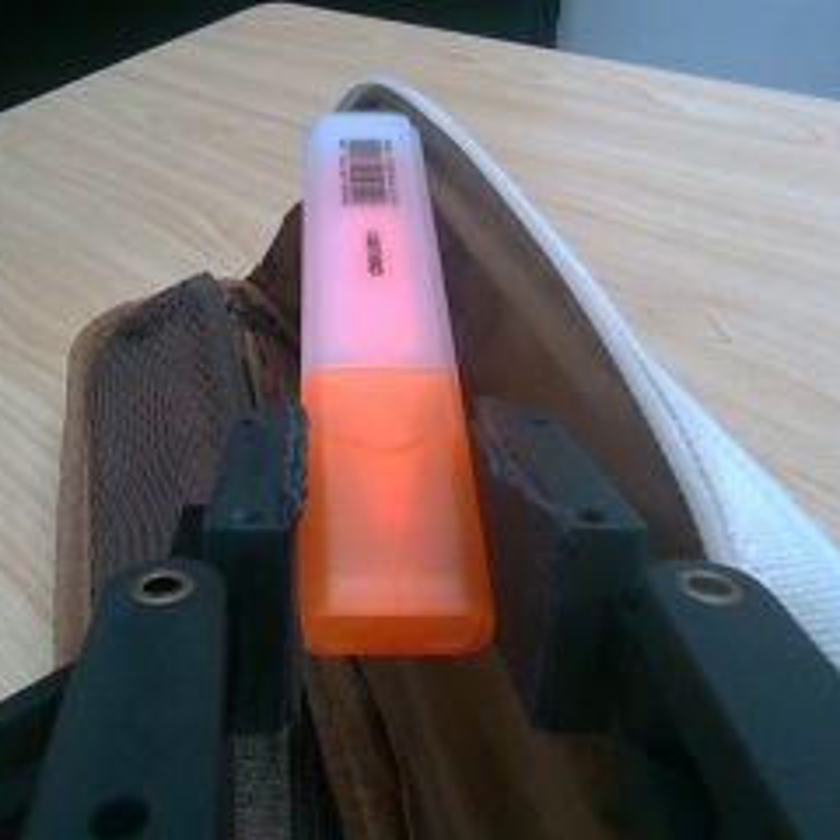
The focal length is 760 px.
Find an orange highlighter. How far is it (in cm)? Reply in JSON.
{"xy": [393, 575], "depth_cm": 8.6}
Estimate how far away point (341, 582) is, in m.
0.086
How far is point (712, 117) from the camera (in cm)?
39.6
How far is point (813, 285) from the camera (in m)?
0.287
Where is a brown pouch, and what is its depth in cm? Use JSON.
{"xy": [180, 341], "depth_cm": 21.5}
